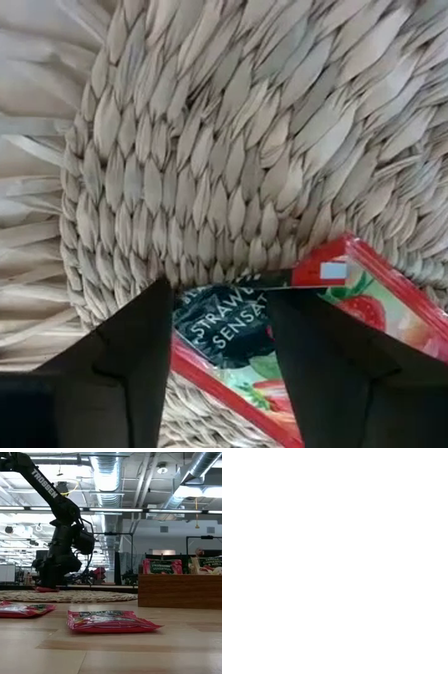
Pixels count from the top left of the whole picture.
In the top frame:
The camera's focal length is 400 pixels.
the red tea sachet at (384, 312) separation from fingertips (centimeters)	3.9
